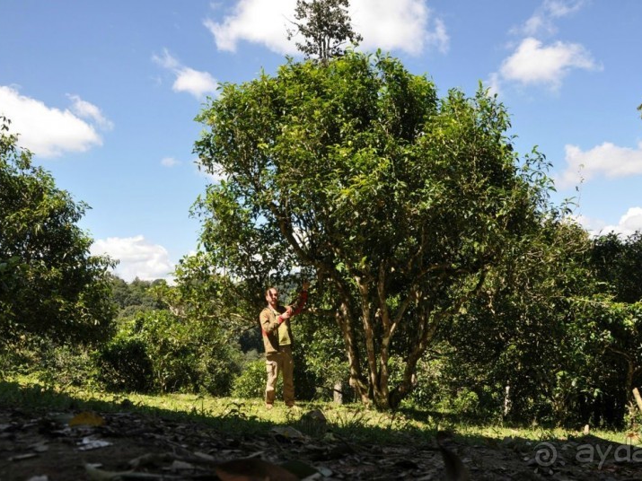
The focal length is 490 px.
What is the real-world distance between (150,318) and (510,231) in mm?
14735

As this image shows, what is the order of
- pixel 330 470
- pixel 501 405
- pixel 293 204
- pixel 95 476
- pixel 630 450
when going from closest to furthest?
pixel 95 476 → pixel 330 470 → pixel 630 450 → pixel 293 204 → pixel 501 405

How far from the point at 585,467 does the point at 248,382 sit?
32.2 meters

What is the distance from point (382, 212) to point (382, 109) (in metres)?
2.78

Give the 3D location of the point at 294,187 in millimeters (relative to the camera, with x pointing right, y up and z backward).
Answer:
(-557, 1113, -10238)

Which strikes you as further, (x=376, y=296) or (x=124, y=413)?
(x=376, y=296)

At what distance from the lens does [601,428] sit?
1231 cm

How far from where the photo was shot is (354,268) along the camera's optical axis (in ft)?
36.8

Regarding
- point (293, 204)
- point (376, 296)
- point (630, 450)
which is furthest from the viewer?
point (376, 296)

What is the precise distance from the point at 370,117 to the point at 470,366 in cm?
836

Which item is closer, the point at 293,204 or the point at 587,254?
the point at 293,204

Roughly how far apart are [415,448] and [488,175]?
7236 mm

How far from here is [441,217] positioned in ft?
33.8

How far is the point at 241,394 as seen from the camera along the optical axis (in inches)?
1330

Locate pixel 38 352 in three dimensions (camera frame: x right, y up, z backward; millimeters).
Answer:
(-13842, -5471, -24456)

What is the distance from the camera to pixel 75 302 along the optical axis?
50.9 ft

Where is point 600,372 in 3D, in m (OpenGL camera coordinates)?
(7.47, -3.54, -12.93)

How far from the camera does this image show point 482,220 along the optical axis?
9.80 m

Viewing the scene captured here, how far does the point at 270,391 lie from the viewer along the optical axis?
9.96 meters

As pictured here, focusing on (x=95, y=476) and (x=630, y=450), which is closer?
(x=95, y=476)

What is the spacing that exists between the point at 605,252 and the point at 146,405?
17.3m

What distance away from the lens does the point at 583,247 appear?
44.8 ft

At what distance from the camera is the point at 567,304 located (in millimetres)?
12940
